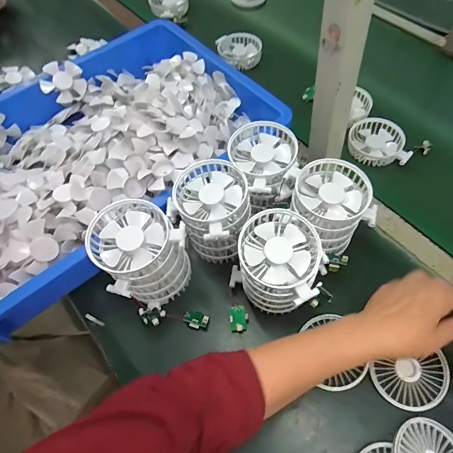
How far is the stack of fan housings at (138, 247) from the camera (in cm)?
46.1
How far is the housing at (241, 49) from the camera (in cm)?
76.7
